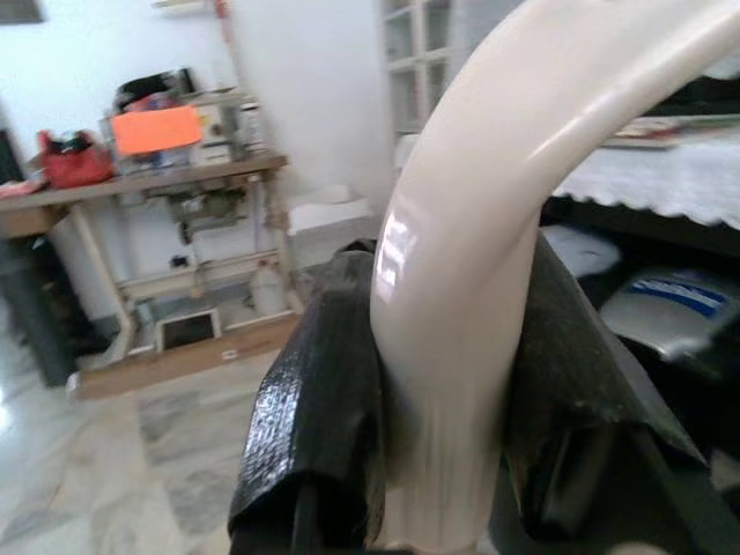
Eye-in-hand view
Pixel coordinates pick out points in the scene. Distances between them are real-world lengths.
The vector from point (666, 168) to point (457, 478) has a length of 83.4cm.
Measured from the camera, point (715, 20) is 6.4cm away.
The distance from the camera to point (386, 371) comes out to 6.6cm.
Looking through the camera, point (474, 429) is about 6.9cm away.
